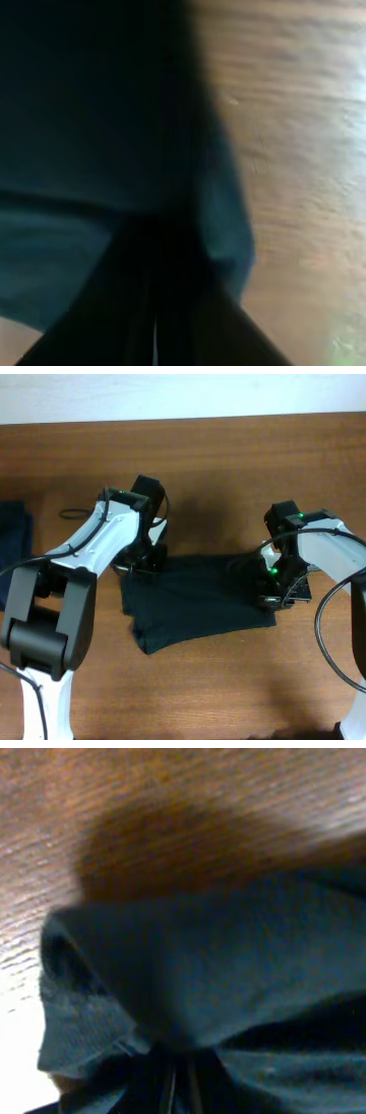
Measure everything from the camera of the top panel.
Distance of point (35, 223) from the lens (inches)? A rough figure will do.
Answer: Approximately 5 inches
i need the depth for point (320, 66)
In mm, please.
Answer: Approximately 64 millimetres
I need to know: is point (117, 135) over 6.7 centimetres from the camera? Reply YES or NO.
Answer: YES
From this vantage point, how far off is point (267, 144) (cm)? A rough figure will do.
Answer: Approximately 8 centimetres
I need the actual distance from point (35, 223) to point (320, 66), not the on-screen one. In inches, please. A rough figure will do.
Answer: Approximately 3 inches
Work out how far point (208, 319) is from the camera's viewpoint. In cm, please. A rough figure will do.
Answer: Approximately 7 centimetres
